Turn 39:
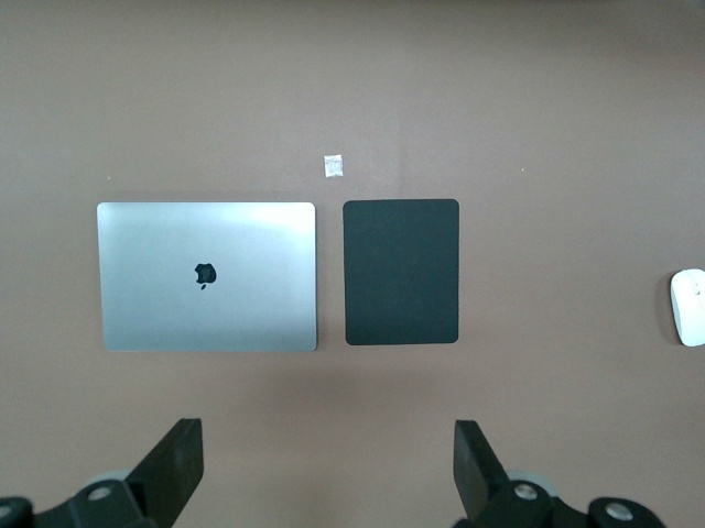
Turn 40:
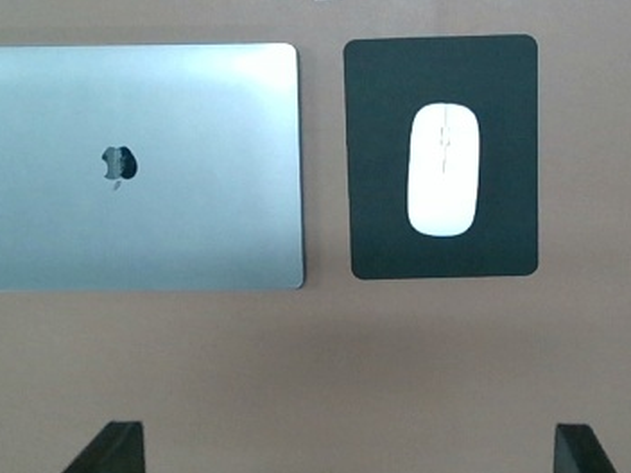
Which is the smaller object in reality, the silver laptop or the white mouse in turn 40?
the white mouse
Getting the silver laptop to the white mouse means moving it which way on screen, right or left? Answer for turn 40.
right
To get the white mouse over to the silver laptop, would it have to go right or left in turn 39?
left
